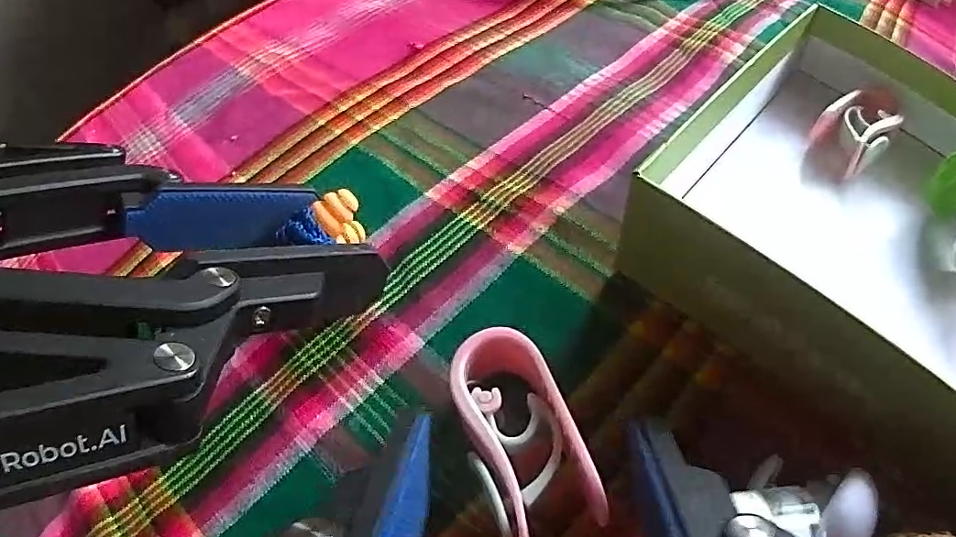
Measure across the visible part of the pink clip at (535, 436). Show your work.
Real span ≈ 2.3 cm
Edge pixels: (472, 460), (575, 422)
Apparent span = √((575 − 472)² + (460 − 422)²) = 110 px
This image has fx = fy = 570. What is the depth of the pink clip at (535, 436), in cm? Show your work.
Depth = focal length × real span / apparent span = 570 × 2.3 / 110 = 11.9 cm
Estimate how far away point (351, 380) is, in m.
0.136
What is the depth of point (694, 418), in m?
0.129
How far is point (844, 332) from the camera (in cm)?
10.6
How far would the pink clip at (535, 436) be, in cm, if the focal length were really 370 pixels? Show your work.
Depth = focal length × real span / apparent span = 370 × 2.3 / 110 = 7.7 cm
